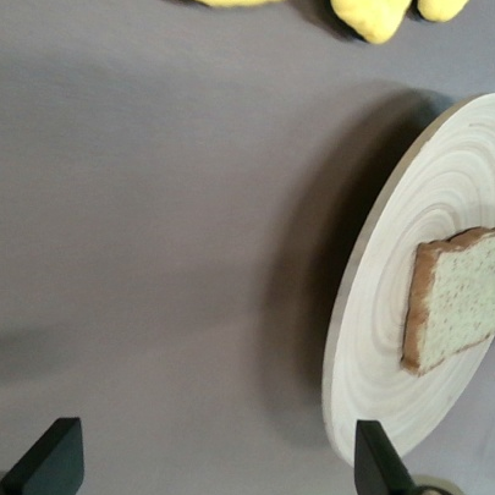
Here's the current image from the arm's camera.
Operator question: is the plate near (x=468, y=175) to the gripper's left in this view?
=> No.
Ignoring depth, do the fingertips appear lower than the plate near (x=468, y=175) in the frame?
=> Yes.
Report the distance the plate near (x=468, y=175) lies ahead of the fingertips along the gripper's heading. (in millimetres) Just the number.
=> 212
